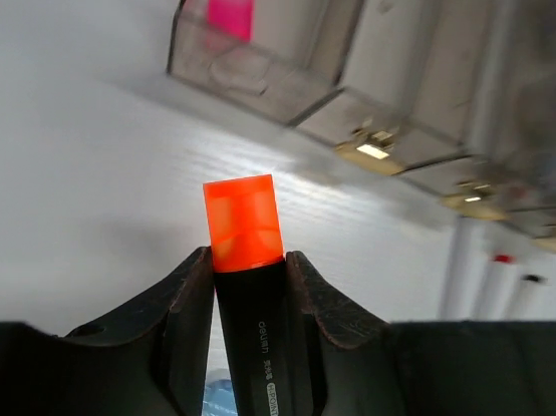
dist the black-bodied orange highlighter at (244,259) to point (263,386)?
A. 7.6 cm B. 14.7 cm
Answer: A
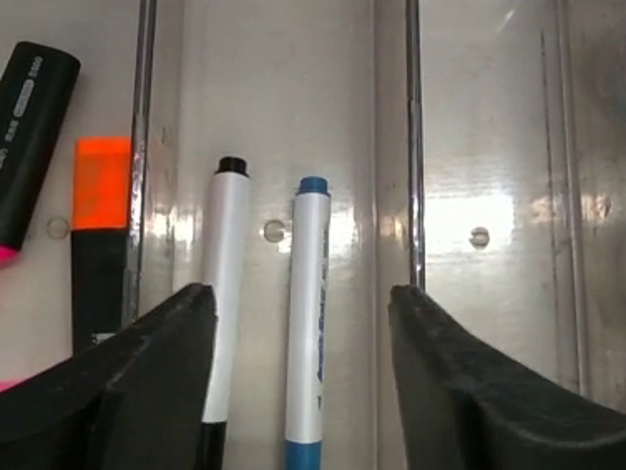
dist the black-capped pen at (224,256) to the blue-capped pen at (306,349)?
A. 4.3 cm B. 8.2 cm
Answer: A
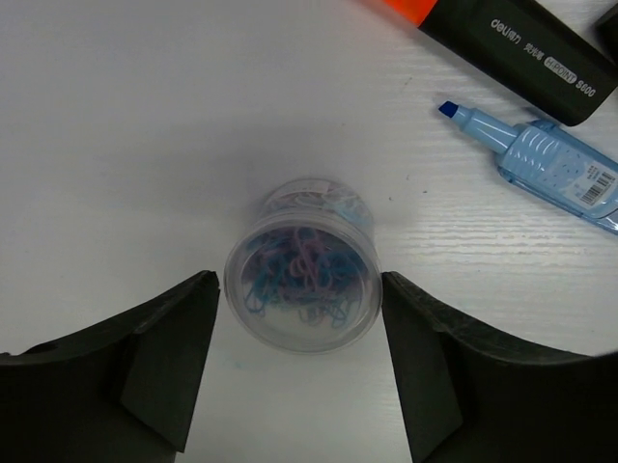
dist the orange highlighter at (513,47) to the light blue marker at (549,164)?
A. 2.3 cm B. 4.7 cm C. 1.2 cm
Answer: B
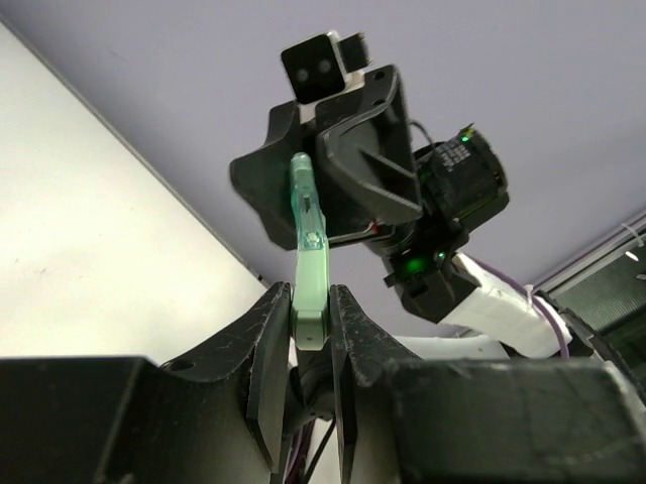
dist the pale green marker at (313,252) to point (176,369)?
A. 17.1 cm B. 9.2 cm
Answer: B
